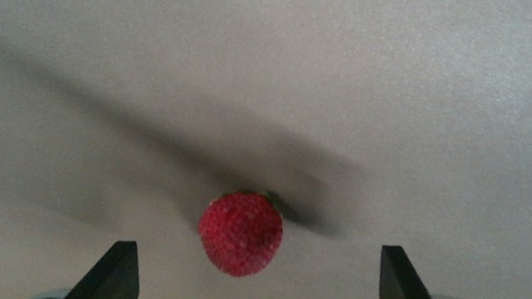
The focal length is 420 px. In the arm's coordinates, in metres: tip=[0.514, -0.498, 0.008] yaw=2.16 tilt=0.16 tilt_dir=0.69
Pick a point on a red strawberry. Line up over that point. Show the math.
Red strawberry: at (240, 225)
Spot straight below the gripper: (259, 269)
Offset right in the picture ~ -0.006 m
Offset up in the picture ~ 0.023 m
Picture right, in the arm's axes = (cos(yaw), sin(yaw)) = (cos(2.16), sin(2.16)) = (-0.556, 0.831)
Picture up, in the arm's axes = (-sin(yaw), cos(yaw)) = (-0.831, -0.556)
Move = offset right * picture right + offset up * picture up = -0.006 * (-0.556, 0.831) + 0.023 * (-0.831, -0.556) = (-0.016, -0.018) m
New position = tip + move = (0.514, -0.498) + (-0.016, -0.018) = (0.498, -0.516) m
Length of the move = sqrt((-0.016)**2 + (-0.018)**2) = 0.024 m
Already lined up (within 0.02 m)? 0.024 >= 0.02, so no
